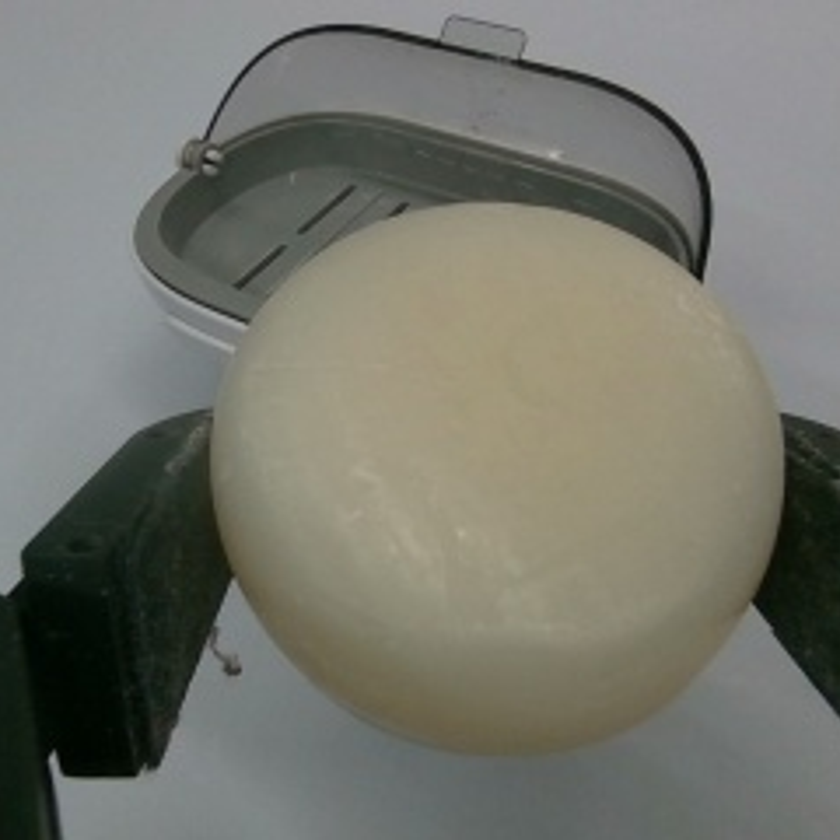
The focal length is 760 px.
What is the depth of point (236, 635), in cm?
18.0
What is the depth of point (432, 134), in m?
0.18
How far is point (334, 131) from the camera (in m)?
0.19
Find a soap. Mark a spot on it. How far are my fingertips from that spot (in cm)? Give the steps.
Where the fingertips would meet: at (482, 463), depth ≈ 11.2 cm
Soap: at (498, 442), depth ≈ 7.7 cm
Ahead = object depth − fingertip depth = 7.7 − 11.2 = -3.5 cm
Right of the fingertips ≈ -0.1 cm
Down from the fingertips ≈ -0.4 cm
Distance = √(ahead² + right² + down²) = √((-3.5)² + (-0.1)² + (-0.4)²) = 3.5 cm
